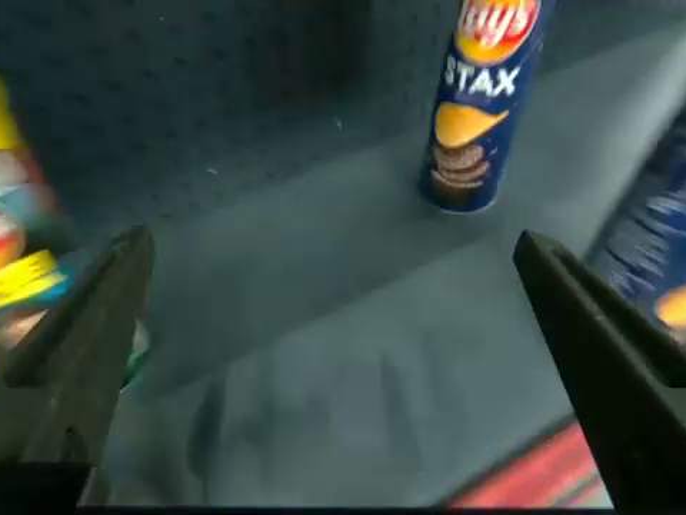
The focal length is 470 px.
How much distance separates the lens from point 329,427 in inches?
11.31

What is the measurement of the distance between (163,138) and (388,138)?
0.728 feet

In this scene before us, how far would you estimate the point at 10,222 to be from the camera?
0.612 ft

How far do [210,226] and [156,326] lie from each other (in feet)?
0.343

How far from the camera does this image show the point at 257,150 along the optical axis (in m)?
0.401

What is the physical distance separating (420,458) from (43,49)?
1.091ft

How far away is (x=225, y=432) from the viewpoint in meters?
0.285

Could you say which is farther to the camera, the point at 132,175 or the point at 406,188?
the point at 406,188

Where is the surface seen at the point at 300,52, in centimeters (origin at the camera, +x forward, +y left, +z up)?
(36.7, 3.3, 16.1)

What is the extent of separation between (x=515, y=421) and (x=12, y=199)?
29.0cm

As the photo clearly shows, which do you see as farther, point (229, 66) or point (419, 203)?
point (419, 203)

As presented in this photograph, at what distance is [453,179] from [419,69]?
129 millimetres

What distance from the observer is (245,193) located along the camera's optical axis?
16.53 inches

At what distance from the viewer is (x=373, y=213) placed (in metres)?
0.407

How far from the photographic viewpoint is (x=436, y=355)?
31.9 cm

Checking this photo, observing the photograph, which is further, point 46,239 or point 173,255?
point 173,255

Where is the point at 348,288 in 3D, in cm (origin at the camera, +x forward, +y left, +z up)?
(35.7, -0.4, -2.4)

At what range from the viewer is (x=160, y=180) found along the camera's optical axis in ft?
1.203

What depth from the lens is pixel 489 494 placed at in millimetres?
262

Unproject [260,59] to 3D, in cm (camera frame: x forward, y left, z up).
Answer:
(35.2, 6.2, 15.0)

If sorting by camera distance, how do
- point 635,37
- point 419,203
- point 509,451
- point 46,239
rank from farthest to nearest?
point 635,37 > point 419,203 > point 509,451 > point 46,239

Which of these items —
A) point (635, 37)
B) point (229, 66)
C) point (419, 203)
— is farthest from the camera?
point (635, 37)

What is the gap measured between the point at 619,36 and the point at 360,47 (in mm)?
382
